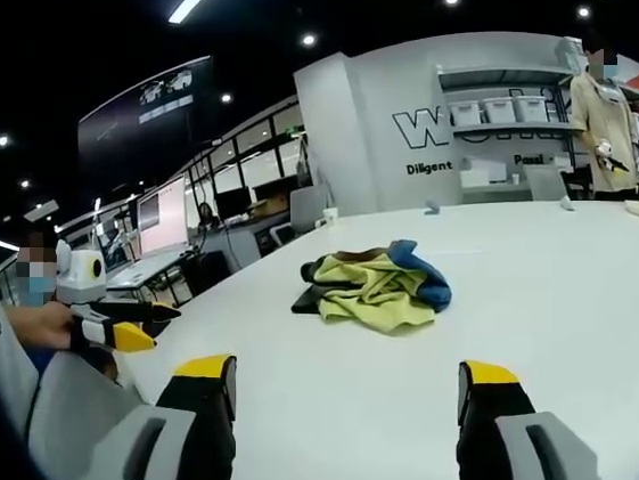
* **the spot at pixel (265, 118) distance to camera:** 391.0 centimeters
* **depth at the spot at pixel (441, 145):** 230.3 centimeters
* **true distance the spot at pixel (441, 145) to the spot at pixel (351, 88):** 122.1 centimeters
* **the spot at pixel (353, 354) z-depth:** 28.2 centimeters
